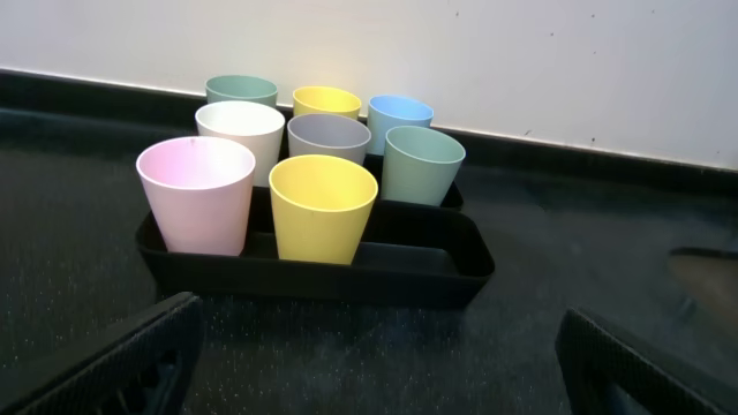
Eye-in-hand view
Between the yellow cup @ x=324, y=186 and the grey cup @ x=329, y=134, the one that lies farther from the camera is the grey cup.
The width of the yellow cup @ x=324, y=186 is 65 millimeters.
